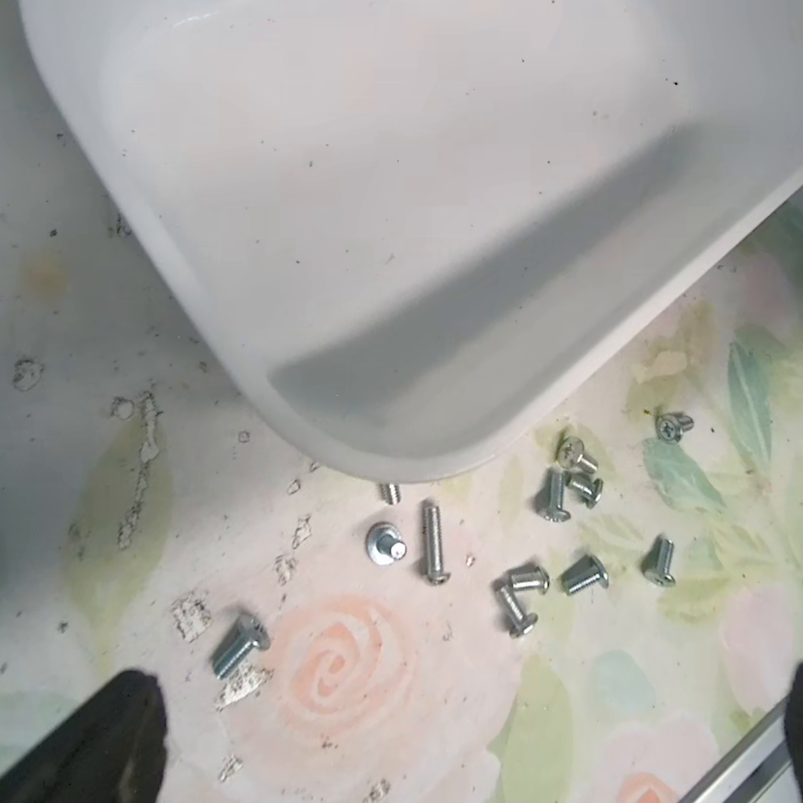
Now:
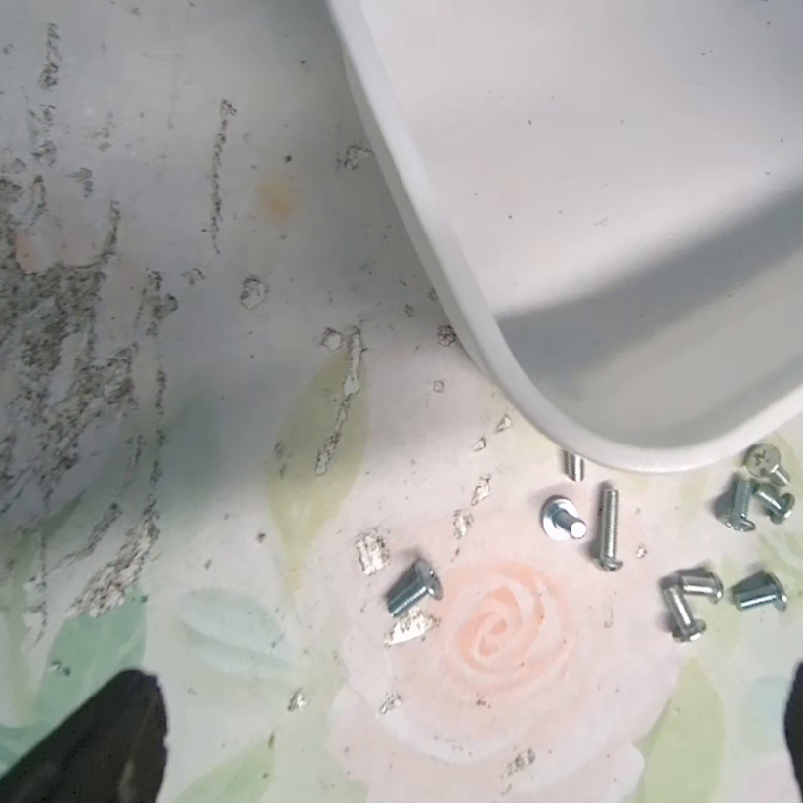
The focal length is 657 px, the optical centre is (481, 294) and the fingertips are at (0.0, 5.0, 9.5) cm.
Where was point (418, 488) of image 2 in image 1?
[234, 542]
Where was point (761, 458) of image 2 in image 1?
[569, 451]
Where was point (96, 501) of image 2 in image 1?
out of view
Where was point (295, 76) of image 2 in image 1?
[53, 150]
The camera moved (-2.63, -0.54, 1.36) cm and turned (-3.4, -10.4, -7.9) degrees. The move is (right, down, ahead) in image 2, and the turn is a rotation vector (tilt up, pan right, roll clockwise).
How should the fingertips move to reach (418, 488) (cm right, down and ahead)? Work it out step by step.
Same point in image 1: (234, 542)
Lens distortion: small
With the camera's turn undone = (234, 542) rotated by (3.4, 10.4, 7.9) degrees = (339, 461)
Parallax in x = 339 - 418 = -79 px
Pixels from centre = 339 - 481 = -142 px
Depth = (focal length × move right - pixels from centre × move ahead) / parallax = (657 × (-2.63) - (-142) × 1.36) / (-79) = (-1727.91 - (-193.12)) / (-79) = -1534.79 / (-79) = 19.4 cm
Right of the camera ≈ -1.9 cm
Down from the camera ≈ 5.4 cm
Offset = (right, down, depth) - fingertips = (-1.9, 5.4, 19.4) - (0.0, 5.0, 9.5) = (-1.9, 0.4, 9.9) cm
Between the fingers? no
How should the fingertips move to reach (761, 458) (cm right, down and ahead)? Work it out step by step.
Same point in image 1: (569, 451)
Lens distortion: small
With the camera's turn undone = (569, 451) rotated by (3.4, 10.4, 7.9) degrees = (672, 435)
Parallax in x = 672 - 761 = -89 px
Pixels from centre = 672 - 481 = 191 px
Depth = (focal length × move right - pixels from centre × move ahead) / parallax = (657 × (-2.63) - 191 × 1.36) / (-89) = (-1727.91 - 259.76) / (-89) = -1987.67 / (-89) = 22.3 cm
Right of the camera ≈ 9.6 cm
Down from the camera ≈ 5.2 cm
Offset = (right, down, depth) - fingertips = (9.6, 5.2, 22.3) - (0.0, 5.0, 9.5) = (9.6, 0.2, 12.8) cm
Between the fingers? no
